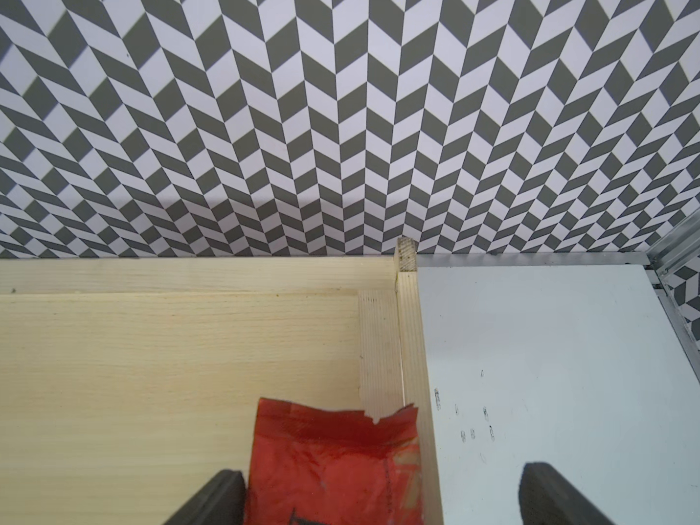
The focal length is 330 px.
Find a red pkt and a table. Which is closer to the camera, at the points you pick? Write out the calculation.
Red pkt: at (325, 490), depth: about 8.3 cm
Table: at (580, 364), depth: about 38.5 cm
Depths: 8.3 < 38.5
Closer to the camera: red pkt
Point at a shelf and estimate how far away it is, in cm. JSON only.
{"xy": [72, 364], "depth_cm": 14.1}
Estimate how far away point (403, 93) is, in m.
0.28
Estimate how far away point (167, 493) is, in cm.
12.3
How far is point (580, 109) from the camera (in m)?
0.30
